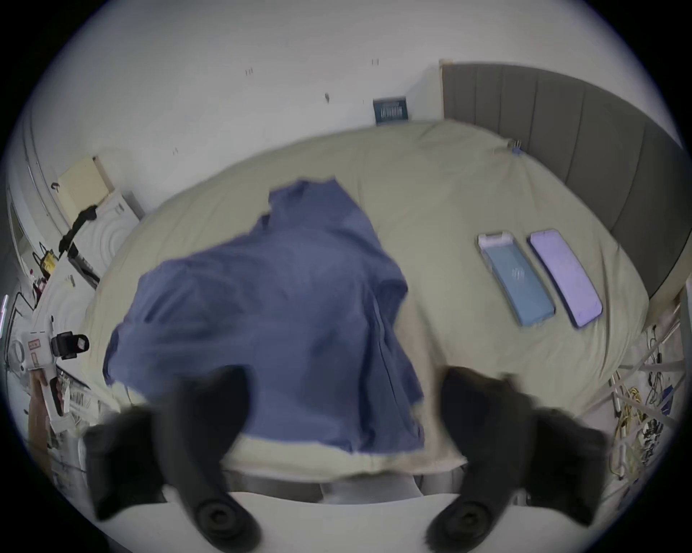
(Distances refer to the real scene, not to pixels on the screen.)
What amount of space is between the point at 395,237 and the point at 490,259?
159 millimetres

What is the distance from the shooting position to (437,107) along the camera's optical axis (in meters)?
0.791

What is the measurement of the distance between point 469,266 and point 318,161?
2.079ft

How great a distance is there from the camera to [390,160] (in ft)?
1.754

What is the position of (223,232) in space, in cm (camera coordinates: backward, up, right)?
(-48.1, 12.1, -33.2)

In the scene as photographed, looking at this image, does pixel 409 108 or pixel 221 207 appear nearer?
pixel 221 207

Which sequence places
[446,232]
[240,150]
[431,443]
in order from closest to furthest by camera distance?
[431,443] < [446,232] < [240,150]

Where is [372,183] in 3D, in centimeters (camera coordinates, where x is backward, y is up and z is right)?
(-45.9, 22.6, 6.3)

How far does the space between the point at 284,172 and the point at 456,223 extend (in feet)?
2.021

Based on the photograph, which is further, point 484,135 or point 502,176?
point 484,135

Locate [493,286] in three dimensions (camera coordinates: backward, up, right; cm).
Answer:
(-23.9, -1.3, 20.6)

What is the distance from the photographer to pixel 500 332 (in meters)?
0.199

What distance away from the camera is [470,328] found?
8.45 inches

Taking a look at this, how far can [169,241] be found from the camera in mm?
585

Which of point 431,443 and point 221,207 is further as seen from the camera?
point 221,207

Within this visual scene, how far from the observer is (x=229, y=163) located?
977mm

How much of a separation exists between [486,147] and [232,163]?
1263 millimetres

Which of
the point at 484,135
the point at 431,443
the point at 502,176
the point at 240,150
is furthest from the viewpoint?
the point at 240,150

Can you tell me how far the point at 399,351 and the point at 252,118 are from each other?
123.7 centimetres

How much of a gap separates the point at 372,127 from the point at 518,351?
3.616 feet

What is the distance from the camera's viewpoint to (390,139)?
0.695 metres

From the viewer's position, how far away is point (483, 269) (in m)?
0.258

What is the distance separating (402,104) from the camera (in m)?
0.798
